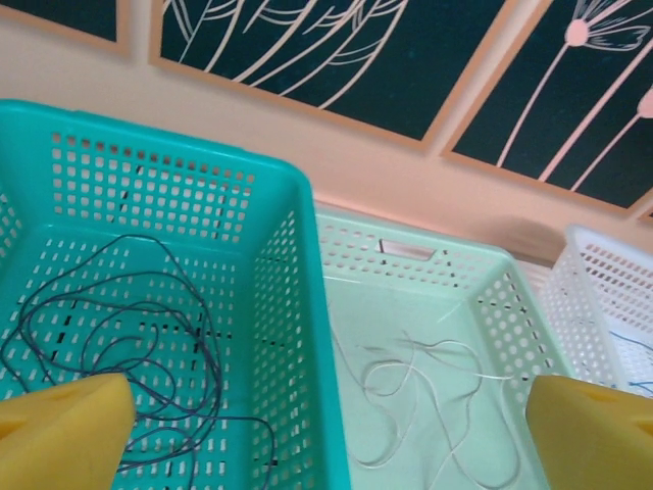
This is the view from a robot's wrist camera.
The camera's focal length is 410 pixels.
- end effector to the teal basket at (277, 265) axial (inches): 9.3
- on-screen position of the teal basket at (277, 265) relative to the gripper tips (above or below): above
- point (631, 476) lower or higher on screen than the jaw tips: lower
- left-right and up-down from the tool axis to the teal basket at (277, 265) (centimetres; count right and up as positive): [-4.4, -9.7]
